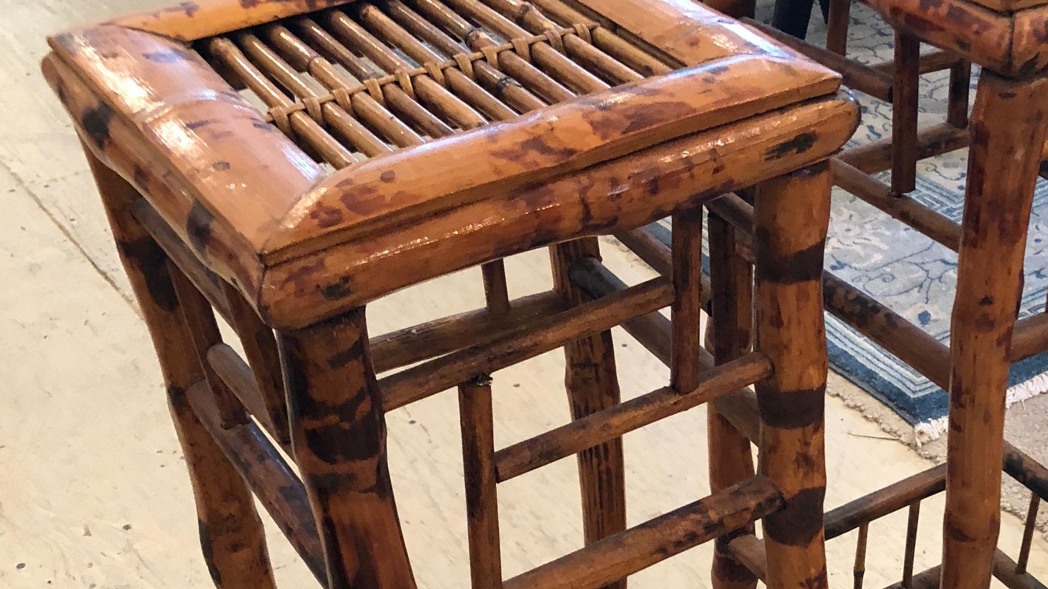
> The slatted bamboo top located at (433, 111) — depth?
Maybe 105.9 cm.
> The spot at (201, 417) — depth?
Maybe 119.6 cm.
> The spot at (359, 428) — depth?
Maybe 96.5 cm.
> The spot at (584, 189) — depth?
Maybe 97.5 cm.
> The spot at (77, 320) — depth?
Maybe 230.5 cm.
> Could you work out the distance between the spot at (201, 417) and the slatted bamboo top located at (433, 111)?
About 26.3 cm, straight-line.
